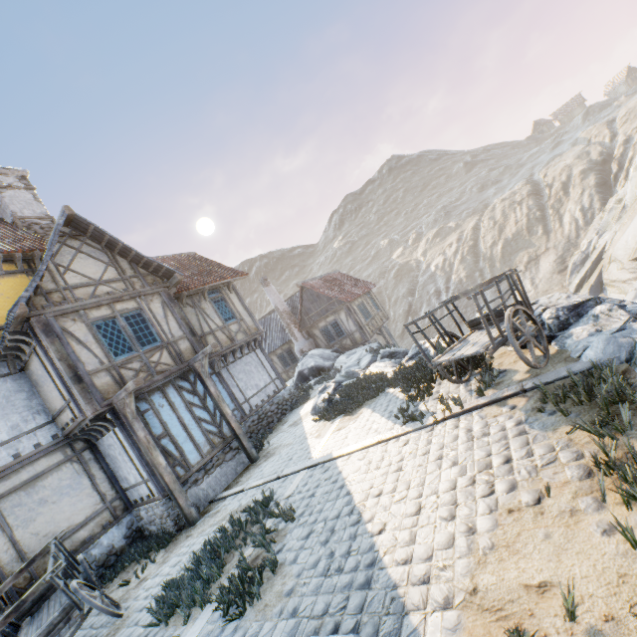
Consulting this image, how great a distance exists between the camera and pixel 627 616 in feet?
7.09

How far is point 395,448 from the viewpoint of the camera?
6121mm

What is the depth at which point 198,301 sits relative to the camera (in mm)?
14094

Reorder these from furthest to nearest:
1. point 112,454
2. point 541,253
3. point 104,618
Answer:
point 541,253 > point 112,454 > point 104,618

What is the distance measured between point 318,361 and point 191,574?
537 inches

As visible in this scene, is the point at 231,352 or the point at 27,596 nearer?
the point at 27,596

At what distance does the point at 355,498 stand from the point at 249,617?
2.13 metres

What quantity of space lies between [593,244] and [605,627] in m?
38.9

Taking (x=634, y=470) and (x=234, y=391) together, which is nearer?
(x=634, y=470)

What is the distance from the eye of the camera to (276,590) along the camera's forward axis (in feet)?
14.4

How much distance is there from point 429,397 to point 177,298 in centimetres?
1068

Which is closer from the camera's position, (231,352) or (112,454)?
(112,454)

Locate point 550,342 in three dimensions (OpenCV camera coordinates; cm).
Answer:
(467, 49, 640)

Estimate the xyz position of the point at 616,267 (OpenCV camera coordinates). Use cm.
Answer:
(2454, -422, 2622)

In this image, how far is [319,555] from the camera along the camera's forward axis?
14.9 ft

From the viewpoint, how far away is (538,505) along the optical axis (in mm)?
3297

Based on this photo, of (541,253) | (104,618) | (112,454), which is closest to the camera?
(104,618)

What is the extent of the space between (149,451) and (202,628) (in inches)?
200

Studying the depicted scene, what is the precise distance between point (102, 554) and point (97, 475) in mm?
2130

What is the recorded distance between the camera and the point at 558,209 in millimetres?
39594

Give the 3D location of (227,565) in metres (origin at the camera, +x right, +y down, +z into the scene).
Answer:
(-1.64, 4.46, 5.74)

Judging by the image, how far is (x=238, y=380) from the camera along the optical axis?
14375 millimetres

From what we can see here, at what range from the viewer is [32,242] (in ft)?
36.5
